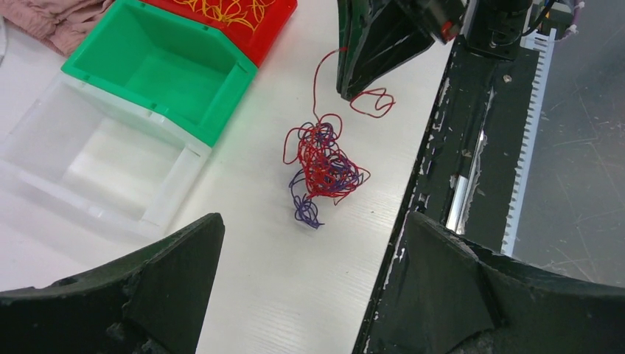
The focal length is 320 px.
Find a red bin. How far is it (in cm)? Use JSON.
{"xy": [253, 40], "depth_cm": 40.1}
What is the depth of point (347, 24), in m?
0.22
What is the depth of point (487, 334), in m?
0.08
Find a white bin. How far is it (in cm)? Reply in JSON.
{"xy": [105, 158], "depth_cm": 40.4}
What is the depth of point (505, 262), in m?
0.09
